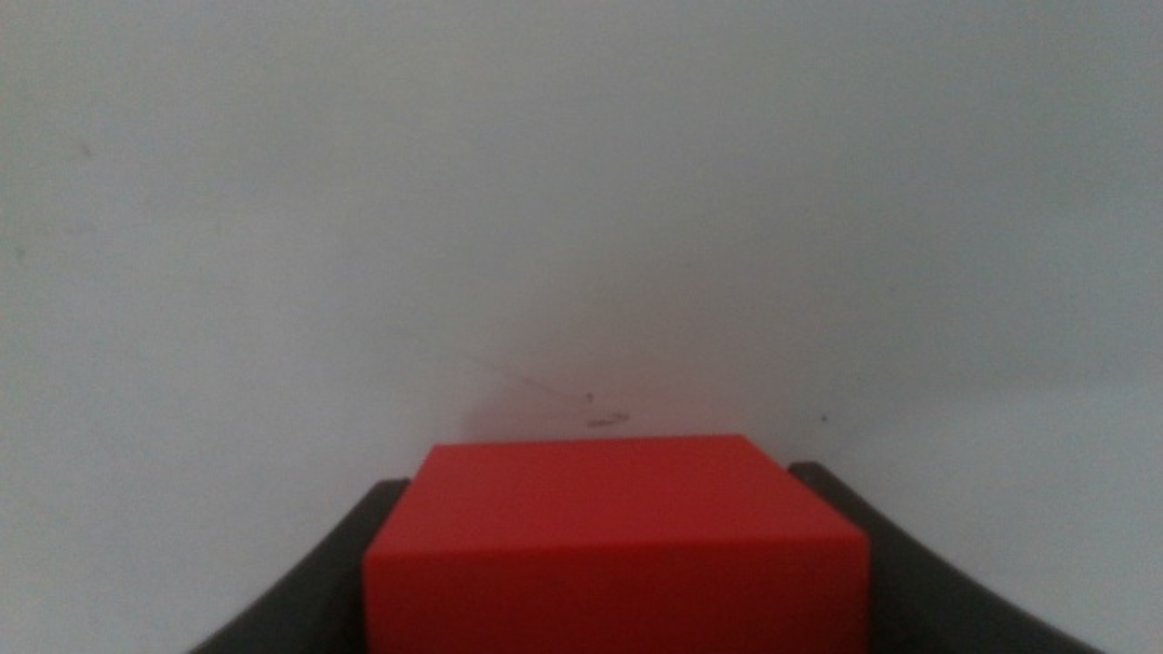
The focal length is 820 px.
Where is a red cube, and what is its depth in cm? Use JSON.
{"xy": [644, 545], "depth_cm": 9.1}
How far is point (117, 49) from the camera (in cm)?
13.2
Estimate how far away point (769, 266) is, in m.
0.133
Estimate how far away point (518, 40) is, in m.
0.132
